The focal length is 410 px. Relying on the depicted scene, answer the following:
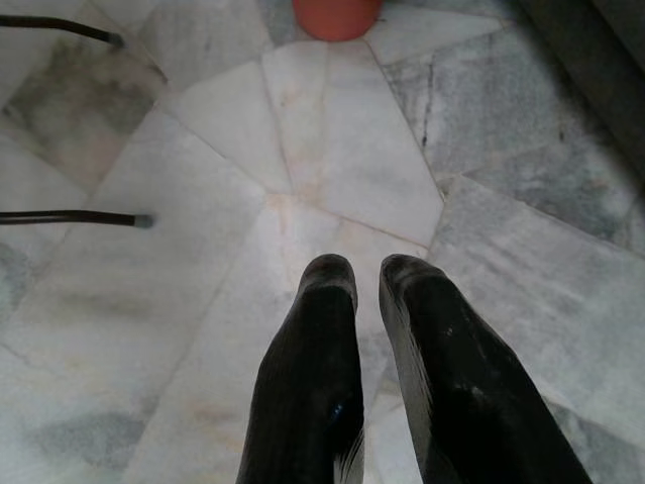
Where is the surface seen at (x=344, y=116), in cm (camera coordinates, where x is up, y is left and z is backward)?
(25.6, -4.6, -83.0)

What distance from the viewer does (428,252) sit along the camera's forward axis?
72.6 cm

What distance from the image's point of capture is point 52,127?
878mm

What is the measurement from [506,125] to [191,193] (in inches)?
25.14

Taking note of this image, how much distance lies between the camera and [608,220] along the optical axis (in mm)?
732

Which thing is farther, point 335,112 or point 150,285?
point 335,112

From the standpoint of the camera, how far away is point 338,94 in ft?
2.784

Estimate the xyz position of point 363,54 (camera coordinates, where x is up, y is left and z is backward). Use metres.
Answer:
(0.409, -0.090, -0.878)

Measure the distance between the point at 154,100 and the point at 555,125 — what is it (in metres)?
0.835

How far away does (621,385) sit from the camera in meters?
0.638

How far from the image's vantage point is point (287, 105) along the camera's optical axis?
847mm

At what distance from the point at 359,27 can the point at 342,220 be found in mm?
437

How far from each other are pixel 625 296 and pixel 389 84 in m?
0.588

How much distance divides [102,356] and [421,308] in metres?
0.766

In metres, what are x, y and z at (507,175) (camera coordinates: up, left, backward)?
(0.126, -0.351, -0.767)

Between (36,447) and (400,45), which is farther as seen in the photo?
(400,45)

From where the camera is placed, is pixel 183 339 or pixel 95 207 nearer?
pixel 183 339

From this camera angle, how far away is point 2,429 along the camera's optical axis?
66.7 centimetres

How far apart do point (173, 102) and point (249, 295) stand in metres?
0.467

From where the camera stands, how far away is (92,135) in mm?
864

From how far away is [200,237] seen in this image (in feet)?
2.503
